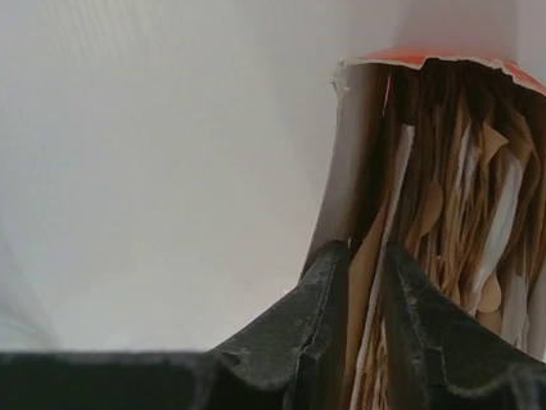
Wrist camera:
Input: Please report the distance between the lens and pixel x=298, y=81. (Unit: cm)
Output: 25.8 cm from the camera.
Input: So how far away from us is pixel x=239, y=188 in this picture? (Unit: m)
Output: Pixel x=239, y=188 sits about 0.285 m away.
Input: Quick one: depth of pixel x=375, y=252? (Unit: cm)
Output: It's 14.1 cm away.
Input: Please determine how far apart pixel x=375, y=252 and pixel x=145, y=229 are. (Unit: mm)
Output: It's about 193 mm.
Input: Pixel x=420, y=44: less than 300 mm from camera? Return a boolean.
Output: true
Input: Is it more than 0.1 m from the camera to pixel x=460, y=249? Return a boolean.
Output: true
